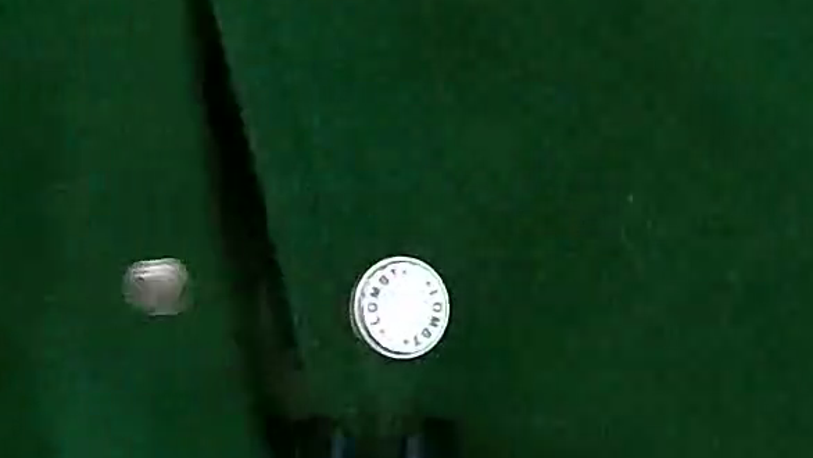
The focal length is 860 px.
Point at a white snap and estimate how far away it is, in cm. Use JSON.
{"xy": [400, 307], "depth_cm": 10.8}
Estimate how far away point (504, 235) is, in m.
0.105
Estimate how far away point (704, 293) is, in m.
0.102
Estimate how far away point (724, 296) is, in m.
0.102
